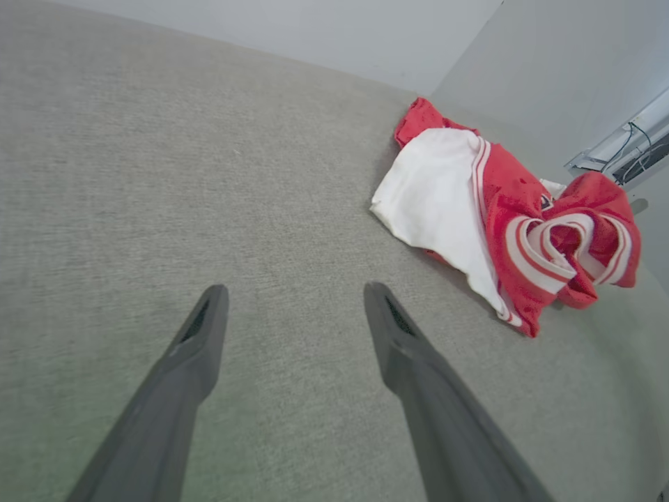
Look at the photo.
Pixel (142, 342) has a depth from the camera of 14 centimeters.
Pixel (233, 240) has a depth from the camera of 18 centimeters.
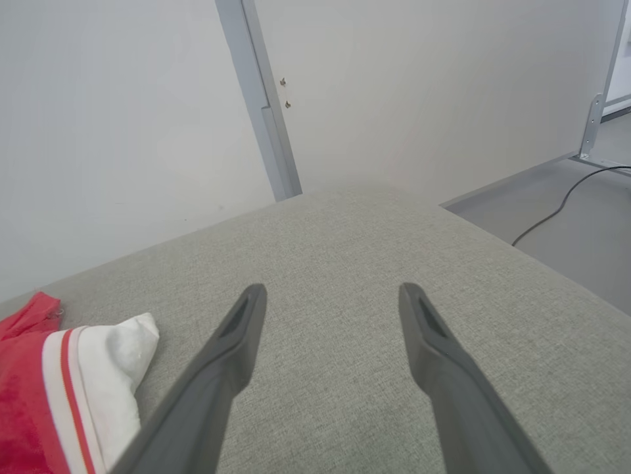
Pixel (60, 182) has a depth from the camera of 46 centimeters.
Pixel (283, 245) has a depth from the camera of 33 centimeters.
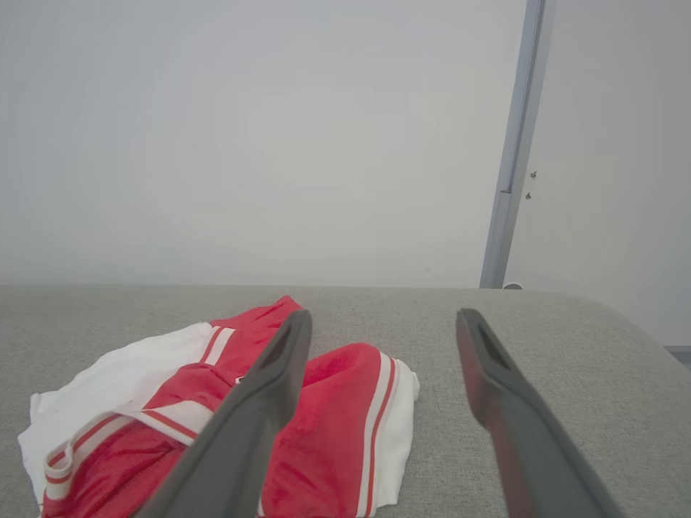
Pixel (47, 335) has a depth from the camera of 39 centimeters.
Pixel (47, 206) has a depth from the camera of 61 centimeters.
